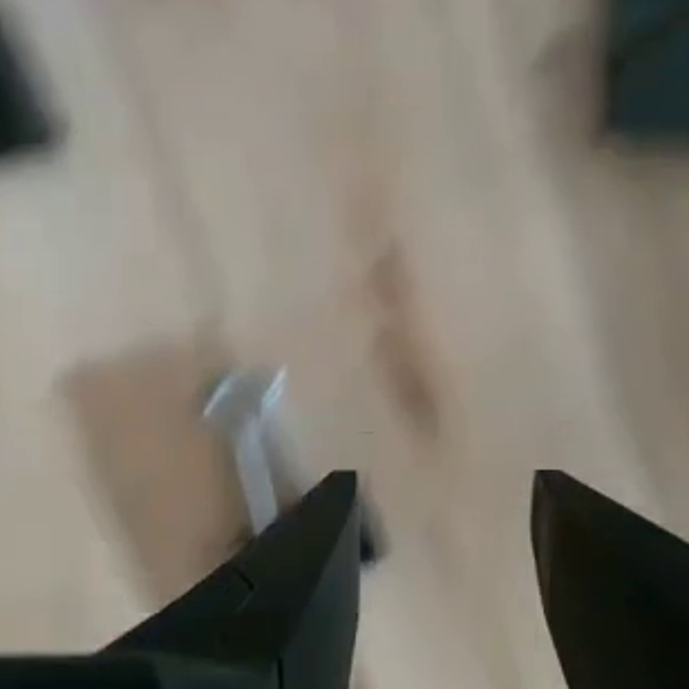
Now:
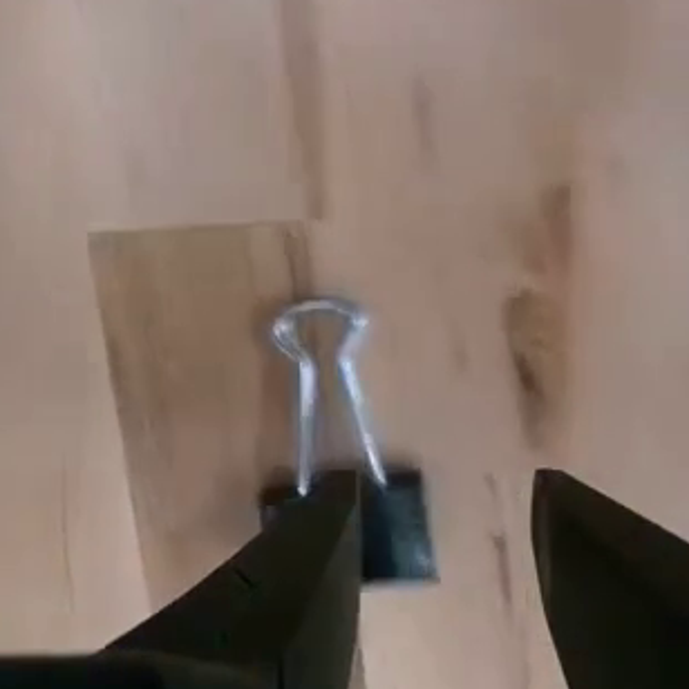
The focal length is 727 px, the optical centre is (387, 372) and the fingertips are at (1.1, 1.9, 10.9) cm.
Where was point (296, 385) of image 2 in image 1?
[232, 454]
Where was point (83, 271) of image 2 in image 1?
[48, 401]
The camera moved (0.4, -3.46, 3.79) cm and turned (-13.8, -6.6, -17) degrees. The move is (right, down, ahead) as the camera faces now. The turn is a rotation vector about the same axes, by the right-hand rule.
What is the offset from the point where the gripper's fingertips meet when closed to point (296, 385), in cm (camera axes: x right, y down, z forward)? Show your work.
Match in image 1: (232, 454)
Lens distortion: small
With the camera's turn undone = (232, 454) rotated by (13.8, 6.6, 17) degrees = (325, 244)
Shift in y = 244 - 385 = -141 px
Pixels from centre = 244 - 372 = -128 px
Depth = (focal length * move down - pixels from centre * move ahead) / shift = (727 * (-3.46) - (-128) * 3.79) / (-141) = (-2515.42 - (-485.12)) / (-141) = -2030.3 / (-141) = 14.4 cm
Right of the camera = (x - centre x) * depth / focal length = (296 - 387) * 14.4 / 727 = -1.8 cm
Down from the camera = (y - centre y) * depth / focal length = (385 - 372) * 14.4 / 727 = 0.3 cm
Offset = (right, down, depth) - fingertips = (-1.8, 0.3, 14.4) - (1.1, 1.9, 10.9) = (-2.9, -1.6, 3.5) cm
Between the fingers? no
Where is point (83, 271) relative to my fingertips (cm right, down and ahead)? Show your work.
Match in image 1: (48, 401)
Lens distortion: small
With the camera's turn undone = (48, 401) rotated by (13.8, 6.6, 17) degrees = (166, 141)
Shift in y = 141 - 271 = -130 px
Pixels from centre = 141 - 372 = -231 px
Depth = (focal length * move down - pixels from centre * move ahead) / shift = (727 * (-3.46) - (-231) * 3.79) / (-130) = (-2515.42 - (-875.49)) / (-130) = -1639.93 / (-130) = 12.6 cm
Right of the camera = (x - centre x) * depth / focal length = (83 - 387) * 12.6 / 727 = -5.3 cm
Down from the camera = (y - centre y) * depth / focal length = (271 - 372) * 12.6 / 727 = -1.8 cm
Offset = (right, down, depth) - fingertips = (-5.3, -1.8, 12.6) - (1.1, 1.9, 10.9) = (-6.4, -3.7, 1.7) cm
Between the fingers? no
